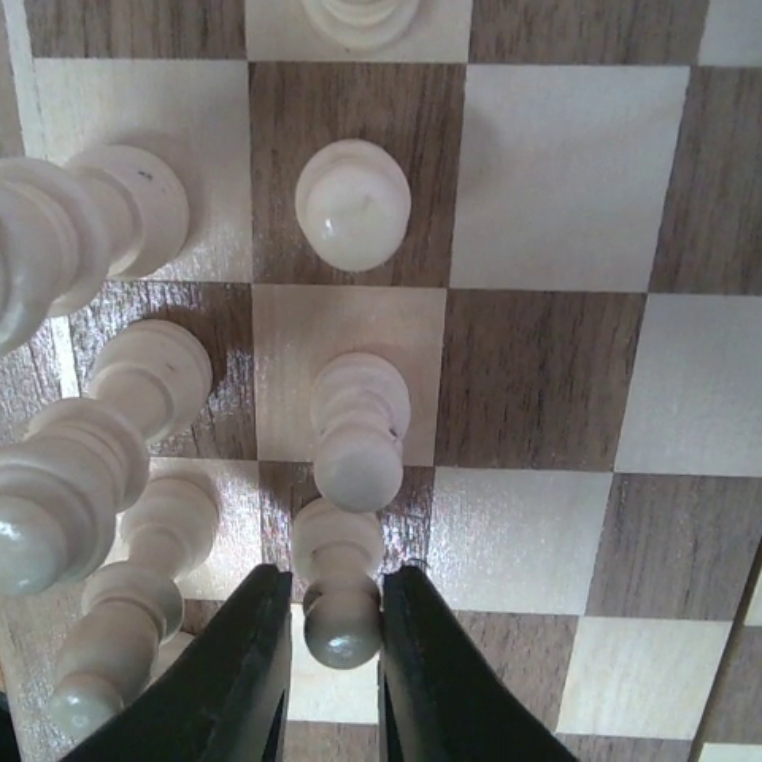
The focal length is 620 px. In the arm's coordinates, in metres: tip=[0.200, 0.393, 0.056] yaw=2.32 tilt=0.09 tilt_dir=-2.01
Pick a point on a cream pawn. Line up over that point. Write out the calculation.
Cream pawn: pixel (337, 610)
Spot straight below the gripper: (342, 600)
Gap right in the picture ≈ 0.001 m
Gap up in the picture ≈ 0.005 m
Picture right, in the arm's axes = (cos(yaw), sin(yaw)) = (cos(2.32), sin(2.32)) = (-0.681, 0.732)
Picture up, in the arm's axes = (-sin(yaw), cos(yaw)) = (-0.732, -0.681)
Move = gap right × picture right + gap up × picture up = 0.001 × (-0.681, 0.732) + 0.005 × (-0.732, -0.681) = (-0.004, -0.003) m
Target = tip + move = (0.200, 0.393) + (-0.004, -0.003) = (0.196, 0.390) m
Distance to move = √((-0.004)² + (-0.003)²) = 0.005 m
Lined up to begin with (within 0.02 m)? 0.005 < 0.02, so yes
